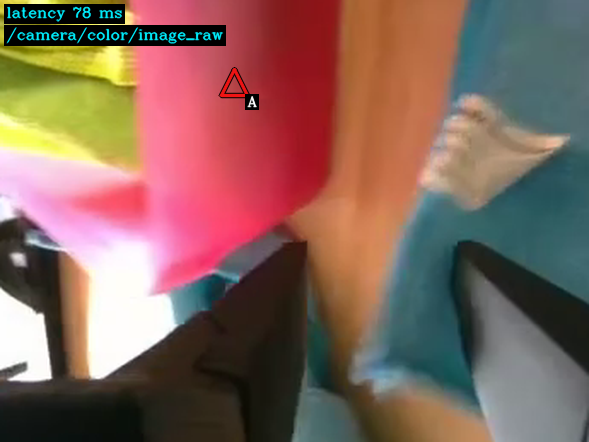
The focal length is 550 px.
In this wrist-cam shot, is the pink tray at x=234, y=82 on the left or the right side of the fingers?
Left.
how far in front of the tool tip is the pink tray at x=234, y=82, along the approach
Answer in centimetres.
3.8 cm.
